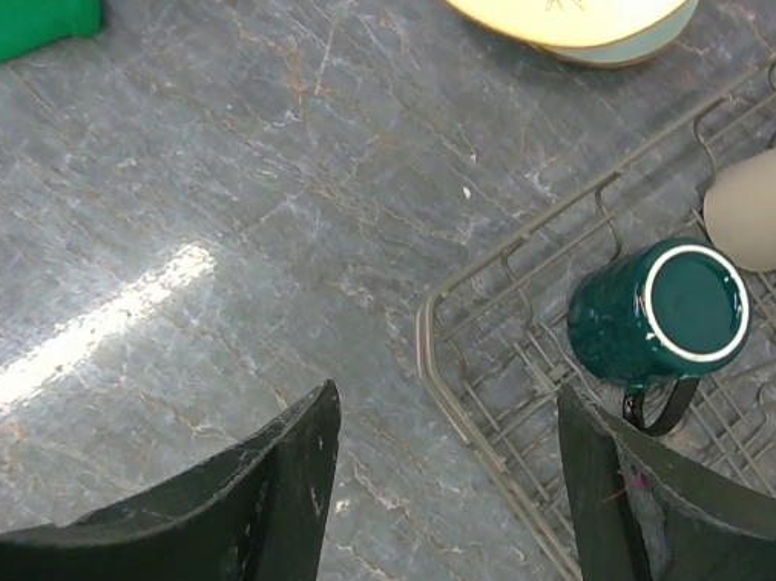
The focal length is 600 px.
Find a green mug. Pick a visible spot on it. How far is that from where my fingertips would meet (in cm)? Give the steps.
Where the fingertips would meet: at (448, 401), depth ≈ 14.9 cm
Green mug: at (658, 308), depth ≈ 34.0 cm
Ahead = object depth - fingertip depth = 34.0 - 14.9 = 19.1 cm
Right of the fingertips ≈ 11.7 cm
Down from the fingertips ≈ -2.5 cm
Total distance = √(ahead² + right² + down²) = √(19.1² + 11.7² + (-2.5)²) = 22.5 cm
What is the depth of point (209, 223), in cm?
38.0
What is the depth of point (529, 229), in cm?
39.3
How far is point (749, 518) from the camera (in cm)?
7.0
